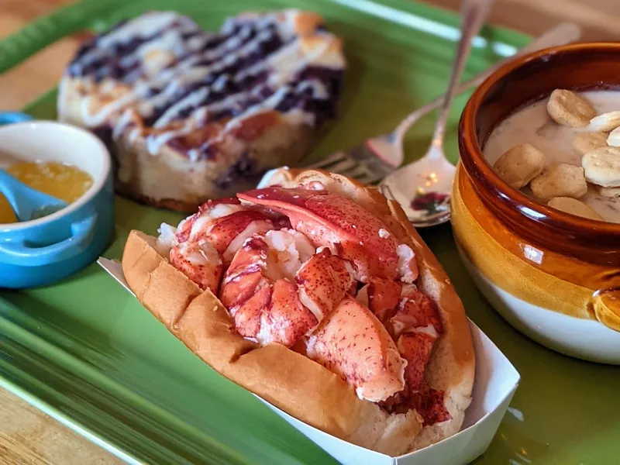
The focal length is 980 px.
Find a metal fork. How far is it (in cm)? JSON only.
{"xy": [390, 143], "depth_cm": 44.2}
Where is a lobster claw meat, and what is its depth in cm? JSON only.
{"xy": [336, 228], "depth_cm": 33.1}
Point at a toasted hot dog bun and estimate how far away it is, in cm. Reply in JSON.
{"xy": [299, 370], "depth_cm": 30.9}
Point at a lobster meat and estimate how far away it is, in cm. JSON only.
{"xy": [318, 286], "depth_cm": 31.3}
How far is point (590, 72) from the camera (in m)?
0.36
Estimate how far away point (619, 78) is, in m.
0.36
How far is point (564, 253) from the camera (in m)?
0.31
